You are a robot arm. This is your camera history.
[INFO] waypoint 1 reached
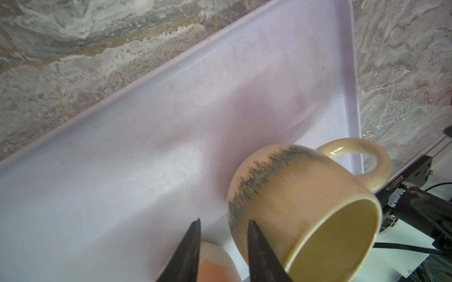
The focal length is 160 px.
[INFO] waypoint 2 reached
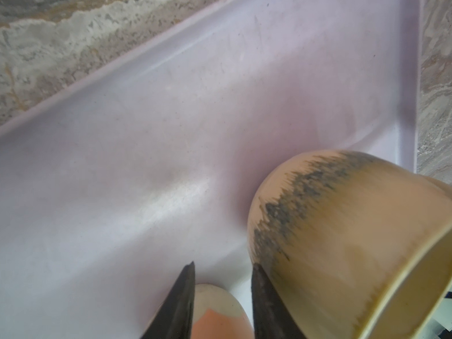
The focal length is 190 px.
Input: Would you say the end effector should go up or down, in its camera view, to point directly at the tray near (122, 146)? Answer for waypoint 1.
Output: up
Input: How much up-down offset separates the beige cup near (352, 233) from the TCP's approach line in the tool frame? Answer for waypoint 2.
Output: 3 cm up
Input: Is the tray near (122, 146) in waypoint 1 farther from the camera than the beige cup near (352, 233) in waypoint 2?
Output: yes
